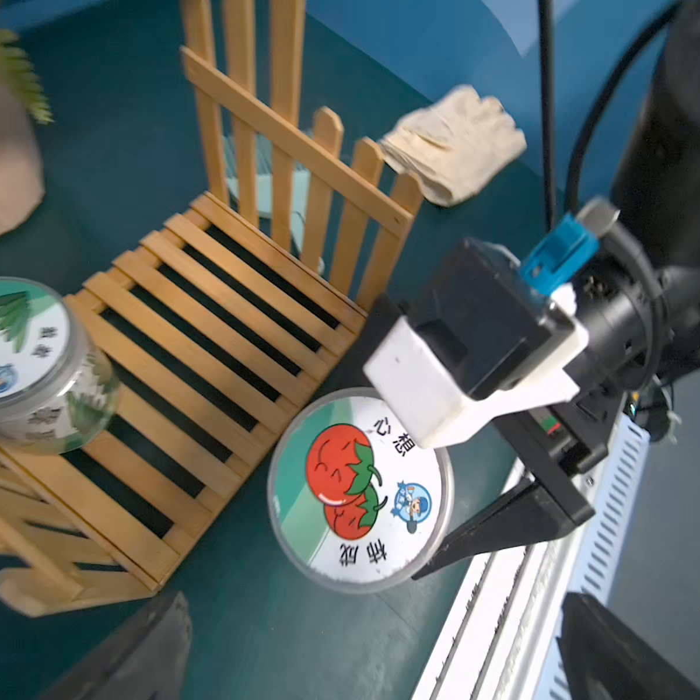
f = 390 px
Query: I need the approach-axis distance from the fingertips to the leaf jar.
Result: around 13.9 centimeters
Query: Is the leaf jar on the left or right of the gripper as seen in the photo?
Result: left
